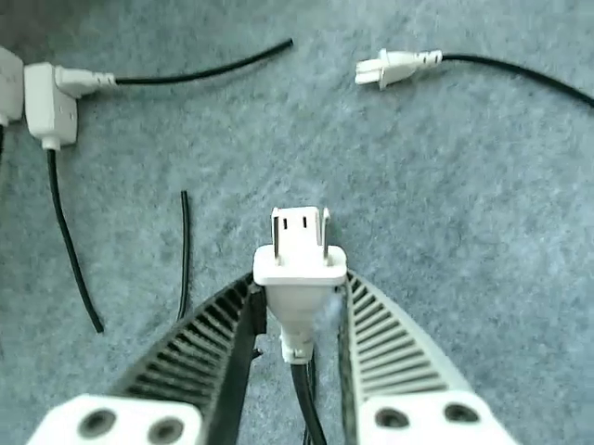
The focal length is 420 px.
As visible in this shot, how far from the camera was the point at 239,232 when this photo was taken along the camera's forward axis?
0.275m

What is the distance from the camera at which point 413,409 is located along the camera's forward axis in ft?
0.244

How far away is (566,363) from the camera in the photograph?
0.754ft

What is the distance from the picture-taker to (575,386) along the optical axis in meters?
0.228

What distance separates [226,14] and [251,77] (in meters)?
0.053

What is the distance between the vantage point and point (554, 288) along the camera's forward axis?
9.32 inches

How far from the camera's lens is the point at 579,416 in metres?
0.225

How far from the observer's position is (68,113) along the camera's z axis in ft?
0.976

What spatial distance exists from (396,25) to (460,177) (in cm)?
11.0

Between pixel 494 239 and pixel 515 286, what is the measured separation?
2.9cm

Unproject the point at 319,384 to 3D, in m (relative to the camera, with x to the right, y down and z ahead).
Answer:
(0.014, 0.097, 0.252)

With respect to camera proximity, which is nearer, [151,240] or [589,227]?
[589,227]

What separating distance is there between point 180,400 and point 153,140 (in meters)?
0.248

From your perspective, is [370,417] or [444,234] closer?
[370,417]

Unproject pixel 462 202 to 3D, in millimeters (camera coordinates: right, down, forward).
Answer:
(101, -12, 254)

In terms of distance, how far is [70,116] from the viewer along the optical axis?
29.8 centimetres

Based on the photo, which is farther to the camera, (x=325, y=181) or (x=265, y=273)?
(x=325, y=181)

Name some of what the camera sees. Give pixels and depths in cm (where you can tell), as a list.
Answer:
- white two-prong plug (298, 244)
- carpet (465, 232): 25.2 cm
